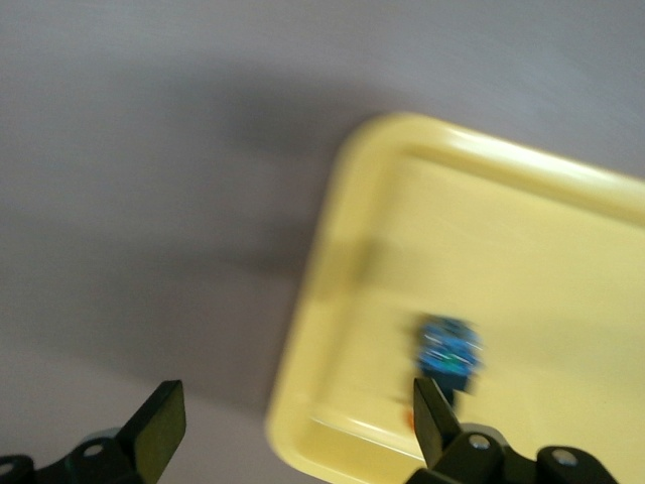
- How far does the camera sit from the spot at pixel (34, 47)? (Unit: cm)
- 25.3 centimetres
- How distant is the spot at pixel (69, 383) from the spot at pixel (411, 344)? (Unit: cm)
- 30.3 centimetres
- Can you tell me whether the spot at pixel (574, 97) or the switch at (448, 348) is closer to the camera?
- the spot at pixel (574, 97)
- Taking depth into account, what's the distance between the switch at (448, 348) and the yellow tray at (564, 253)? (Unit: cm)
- 9.1 centimetres
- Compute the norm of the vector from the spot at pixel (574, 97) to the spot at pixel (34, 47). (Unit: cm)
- 33.0 centimetres
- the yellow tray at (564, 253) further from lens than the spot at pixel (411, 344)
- no
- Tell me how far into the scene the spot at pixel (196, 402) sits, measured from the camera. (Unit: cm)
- 32.5 centimetres
